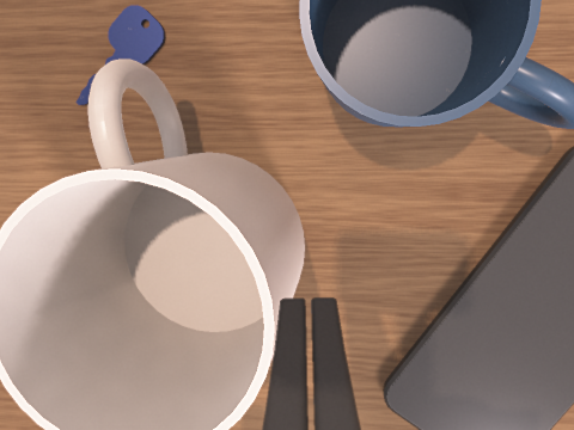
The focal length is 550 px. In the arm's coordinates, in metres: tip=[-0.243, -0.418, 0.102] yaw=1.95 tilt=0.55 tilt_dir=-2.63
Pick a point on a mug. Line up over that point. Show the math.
Mug: at (435, 61)
Going straight down, the gripper lands at: (332, 208)
Offset right in the image ≈ 0.046 m
Offset up in the image ≈ 0.064 m
Image right, in the arm's axes = (cos(yaw), sin(yaw)) = (cos(1.95), sin(1.95)) = (-0.370, 0.929)
Image up, in the arm's axes = (-sin(yaw), cos(yaw)) = (-0.929, -0.370)
Move = offset right × image right + offset up × image up = 0.046 × (-0.370, 0.929) + 0.064 × (-0.929, -0.370) = (-0.076, 0.019) m
Goal = tip + move = (-0.243, -0.418) + (-0.076, 0.019) = (-0.319, -0.399) m
Distance to move = √((-0.076)² + 0.019²) = 0.078 m
Lined up already (within 0.02 m)? 0.078 ≥ 0.02, so no
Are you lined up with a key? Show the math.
Key: at (132, 41)
Going straight down, the gripper lands at: (332, 208)
Offset right in the image ≈ -0.089 m
Offset up in the image ≈ 0.079 m
Image right, in the arm's axes = (cos(yaw), sin(yaw)) = (cos(1.95), sin(1.95)) = (-0.370, 0.929)
Image up, in the arm's axes = (-sin(yaw), cos(yaw)) = (-0.929, -0.370)
Move = offset right × image right + offset up × image up = -0.089 × (-0.370, 0.929) + 0.079 × (-0.929, -0.370) = (-0.040, -0.112) m
Goal = tip + move = (-0.243, -0.418) + (-0.040, -0.112) = (-0.283, -0.530) m
Distance to move = √((-0.040)² + (-0.112)²) = 0.119 m
Lined up (within 0.02 m)? 0.119 ≥ 0.02, so no
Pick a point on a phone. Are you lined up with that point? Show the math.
Phone: at (545, 302)
Going straight down, the gripper lands at: (332, 208)
Offset right in the image ≈ 0.094 m
Offset up in the image ≈ -0.043 m
Image right, in the arm's axes = (cos(yaw), sin(yaw)) = (cos(1.95), sin(1.95)) = (-0.370, 0.929)
Image up, in the arm's axes = (-sin(yaw), cos(yaw)) = (-0.929, -0.370)
Move = offset right × image right + offset up × image up = 0.094 × (-0.370, 0.929) + (-0.043) × (-0.929, -0.370) = (0.005, 0.103) m
Goal = tip + move = (-0.243, -0.418) + (0.005, 0.103) = (-0.238, -0.315) m
Distance to move = √(0.005² + 0.103²) = 0.103 m
Lined up (within 0.02 m)? 0.103 ≥ 0.02, so no
